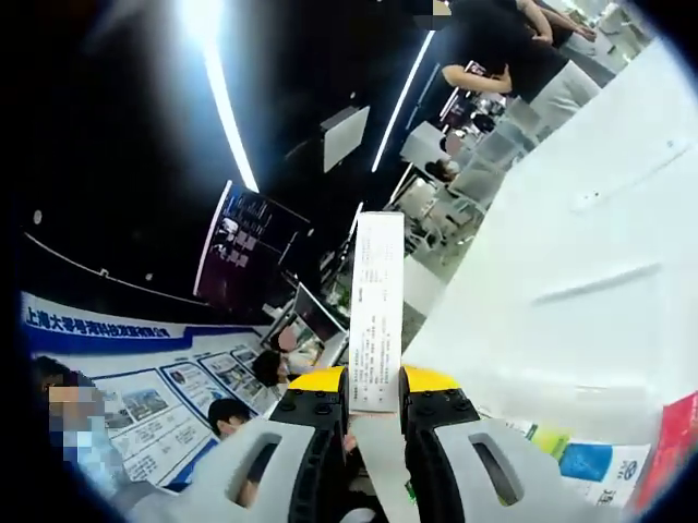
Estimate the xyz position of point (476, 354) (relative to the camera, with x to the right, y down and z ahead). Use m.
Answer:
(0.149, 0.126, 0.287)

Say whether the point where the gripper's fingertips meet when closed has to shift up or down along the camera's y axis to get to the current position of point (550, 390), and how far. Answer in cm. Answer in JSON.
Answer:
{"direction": "down", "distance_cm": 5.7}

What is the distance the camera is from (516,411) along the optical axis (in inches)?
6.14

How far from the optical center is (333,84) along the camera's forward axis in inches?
92.64

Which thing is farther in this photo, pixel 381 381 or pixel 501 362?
pixel 501 362

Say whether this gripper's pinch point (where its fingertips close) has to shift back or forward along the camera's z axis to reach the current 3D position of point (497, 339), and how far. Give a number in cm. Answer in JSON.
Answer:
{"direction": "forward", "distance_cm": 13.8}

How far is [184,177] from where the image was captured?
1561 mm

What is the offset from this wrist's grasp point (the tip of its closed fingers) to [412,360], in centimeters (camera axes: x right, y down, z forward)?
(7.8, 14.6, 33.2)

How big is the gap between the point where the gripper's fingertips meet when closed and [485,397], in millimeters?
172

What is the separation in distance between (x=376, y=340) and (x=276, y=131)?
3003 millimetres

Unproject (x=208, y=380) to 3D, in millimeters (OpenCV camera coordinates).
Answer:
(-1693, 1202, 1748)

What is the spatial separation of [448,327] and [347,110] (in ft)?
11.549

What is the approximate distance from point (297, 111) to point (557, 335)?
10.294 ft

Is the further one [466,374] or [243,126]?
[243,126]

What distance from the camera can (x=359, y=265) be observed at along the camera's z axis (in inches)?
5.11

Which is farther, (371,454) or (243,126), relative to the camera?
(243,126)

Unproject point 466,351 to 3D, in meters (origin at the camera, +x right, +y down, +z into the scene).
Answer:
(0.145, 0.131, 0.315)

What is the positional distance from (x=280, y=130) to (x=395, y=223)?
2989mm

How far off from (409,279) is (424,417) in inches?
88.94

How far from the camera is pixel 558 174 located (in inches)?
13.34

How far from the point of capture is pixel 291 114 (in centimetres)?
229.3

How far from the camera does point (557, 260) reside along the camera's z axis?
0.779 ft

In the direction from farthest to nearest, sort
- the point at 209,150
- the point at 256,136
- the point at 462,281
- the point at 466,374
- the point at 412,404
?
the point at 256,136 > the point at 209,150 > the point at 462,281 > the point at 466,374 > the point at 412,404

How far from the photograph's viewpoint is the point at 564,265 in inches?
8.66

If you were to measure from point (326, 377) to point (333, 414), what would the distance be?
0.028 m

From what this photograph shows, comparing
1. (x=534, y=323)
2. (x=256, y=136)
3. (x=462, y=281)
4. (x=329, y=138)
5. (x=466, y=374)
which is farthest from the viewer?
(x=329, y=138)

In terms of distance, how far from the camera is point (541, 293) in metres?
0.238
